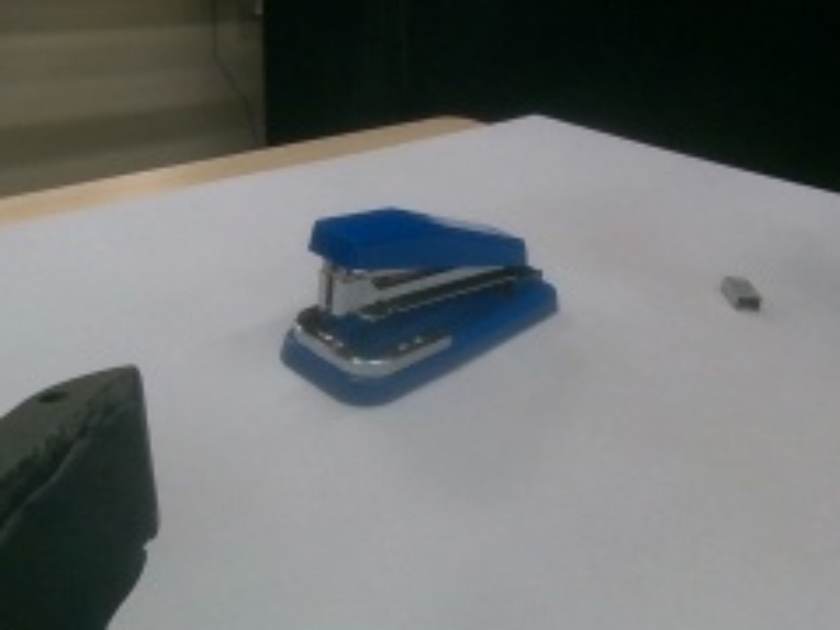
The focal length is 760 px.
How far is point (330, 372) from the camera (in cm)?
29.0
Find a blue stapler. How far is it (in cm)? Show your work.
Location: (435, 288)
Edge pixels: (405, 390), (442, 222)
Size in the image = √((442 − 405)² + (390 − 222)²) = 172 px
Real size ≈ 6.9 cm
Distance from the camera = focal length × real size / size in the image = 760 × 6.9 / 172 = 30.5 cm
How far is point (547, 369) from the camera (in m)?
0.32
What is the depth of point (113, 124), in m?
1.60
